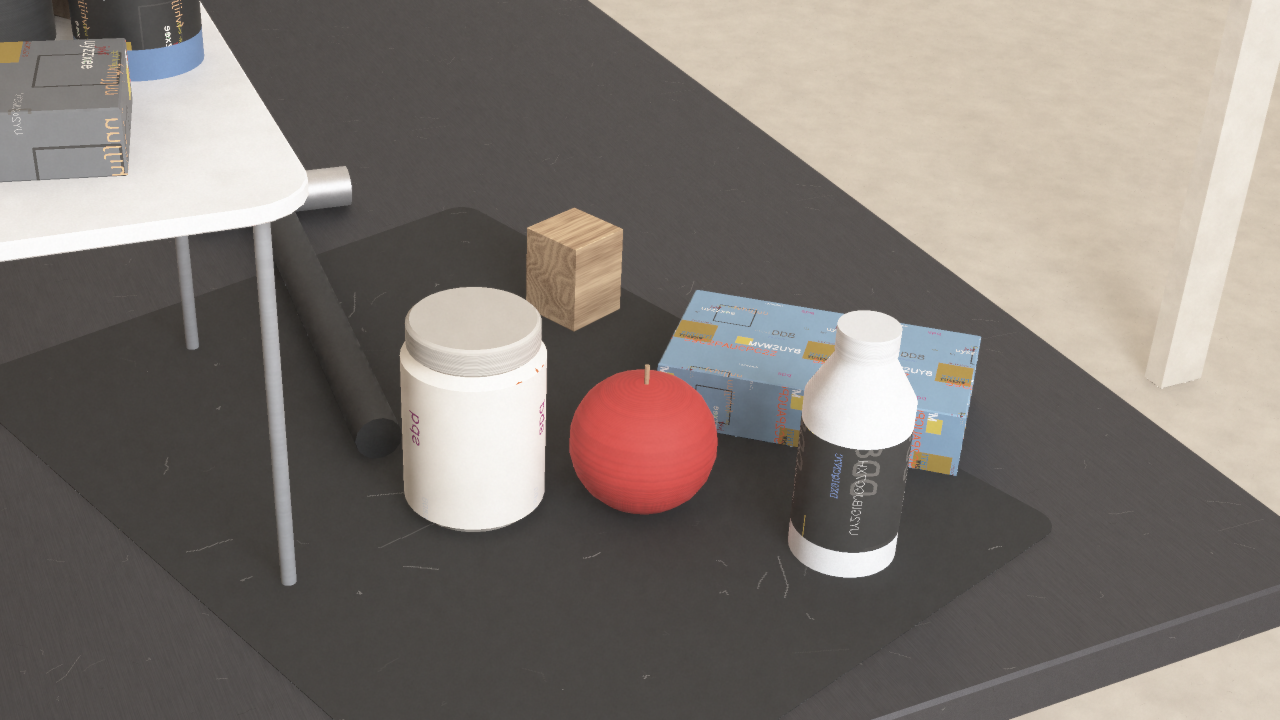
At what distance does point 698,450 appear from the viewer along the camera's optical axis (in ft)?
2.75

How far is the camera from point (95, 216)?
664mm

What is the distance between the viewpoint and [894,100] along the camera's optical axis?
3141 mm

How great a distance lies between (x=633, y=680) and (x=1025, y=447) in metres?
0.29

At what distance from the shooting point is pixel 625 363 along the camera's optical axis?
0.99 metres

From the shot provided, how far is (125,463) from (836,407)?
372mm

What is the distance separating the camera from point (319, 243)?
111.0 cm

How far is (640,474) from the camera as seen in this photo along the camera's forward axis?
828 mm

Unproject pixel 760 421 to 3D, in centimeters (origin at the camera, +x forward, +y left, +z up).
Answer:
(92.4, -6.5, -3.3)

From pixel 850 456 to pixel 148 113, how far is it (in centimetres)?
35.3

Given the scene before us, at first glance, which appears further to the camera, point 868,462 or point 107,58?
point 868,462

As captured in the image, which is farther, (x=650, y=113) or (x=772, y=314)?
(x=650, y=113)

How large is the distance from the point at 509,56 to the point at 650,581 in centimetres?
70.3

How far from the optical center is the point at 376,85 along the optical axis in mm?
1347

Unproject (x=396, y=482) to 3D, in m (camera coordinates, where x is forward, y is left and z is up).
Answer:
(0.882, 0.126, -0.063)

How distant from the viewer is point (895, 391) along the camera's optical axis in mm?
790

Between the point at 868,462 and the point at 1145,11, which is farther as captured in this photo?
the point at 1145,11

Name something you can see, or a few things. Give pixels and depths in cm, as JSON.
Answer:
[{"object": "jar", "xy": [473, 408], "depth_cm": 80.4}, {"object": "block", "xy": [574, 268], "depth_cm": 100.3}]
